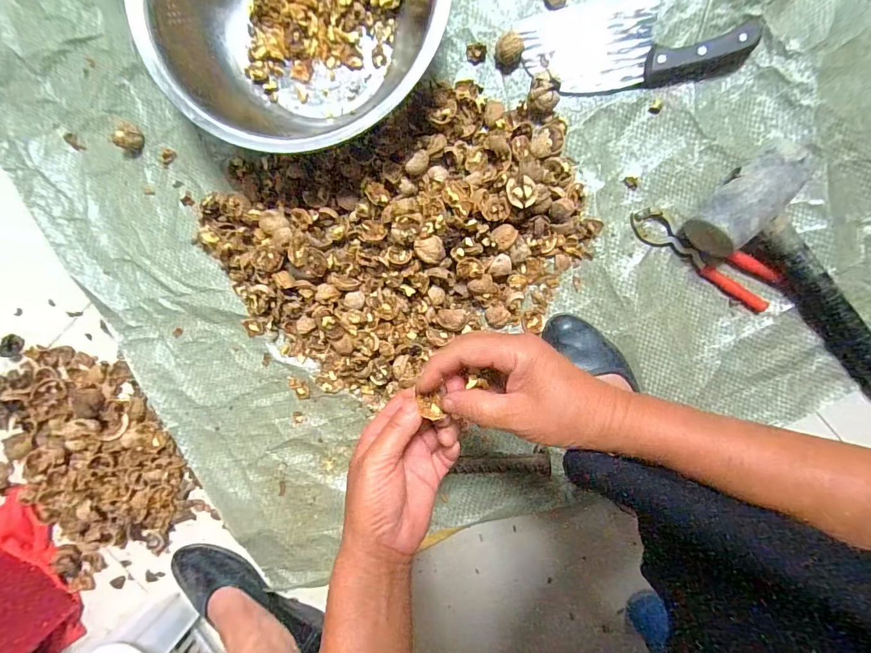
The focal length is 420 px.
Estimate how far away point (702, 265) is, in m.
0.455
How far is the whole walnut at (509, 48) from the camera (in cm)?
46.1
